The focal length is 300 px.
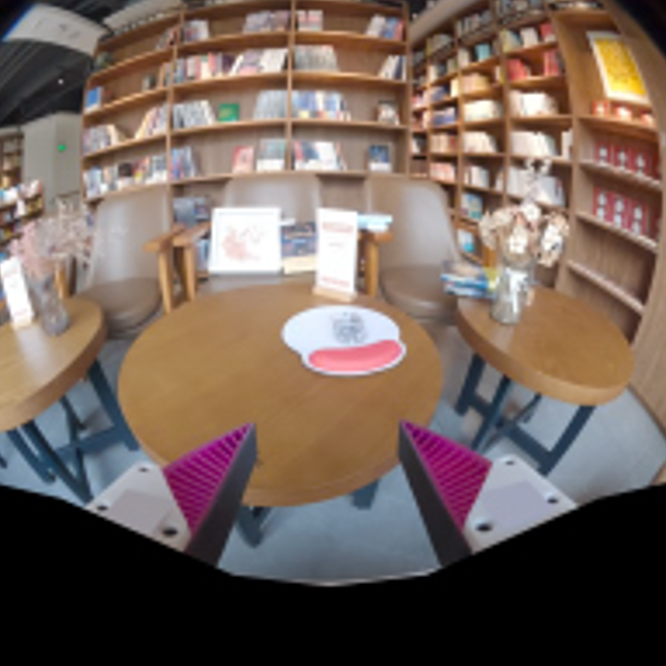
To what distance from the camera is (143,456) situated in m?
0.82

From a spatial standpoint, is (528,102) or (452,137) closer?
(528,102)

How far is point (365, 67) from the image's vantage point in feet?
5.79

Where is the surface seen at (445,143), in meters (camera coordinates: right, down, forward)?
(1.422, -2.322, 3.051)

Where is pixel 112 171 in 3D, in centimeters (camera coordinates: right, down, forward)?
(-172.8, -121.8, 162.3)

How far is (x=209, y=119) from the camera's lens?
1.62m

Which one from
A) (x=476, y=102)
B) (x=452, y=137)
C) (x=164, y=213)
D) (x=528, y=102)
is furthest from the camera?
(x=452, y=137)

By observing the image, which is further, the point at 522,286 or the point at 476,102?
the point at 476,102

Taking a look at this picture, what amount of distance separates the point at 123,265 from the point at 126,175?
1.27 meters

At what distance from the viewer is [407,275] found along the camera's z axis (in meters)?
1.22

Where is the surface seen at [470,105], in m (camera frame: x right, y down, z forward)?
(1.463, -2.345, 2.252)

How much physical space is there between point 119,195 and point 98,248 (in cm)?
27.2

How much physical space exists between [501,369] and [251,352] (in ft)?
1.67

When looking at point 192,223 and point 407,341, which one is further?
point 192,223

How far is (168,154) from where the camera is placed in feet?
5.38

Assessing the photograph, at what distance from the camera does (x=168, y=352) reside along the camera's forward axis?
52.6cm

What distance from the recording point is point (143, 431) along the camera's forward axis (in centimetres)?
35.3

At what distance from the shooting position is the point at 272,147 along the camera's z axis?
5.929 feet

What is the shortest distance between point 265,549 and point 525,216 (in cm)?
102.7

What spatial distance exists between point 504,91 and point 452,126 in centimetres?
106.8

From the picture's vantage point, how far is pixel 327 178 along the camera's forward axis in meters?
2.21

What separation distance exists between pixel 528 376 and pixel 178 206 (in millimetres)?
2275

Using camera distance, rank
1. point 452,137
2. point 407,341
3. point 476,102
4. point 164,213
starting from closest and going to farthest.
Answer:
1. point 407,341
2. point 164,213
3. point 476,102
4. point 452,137
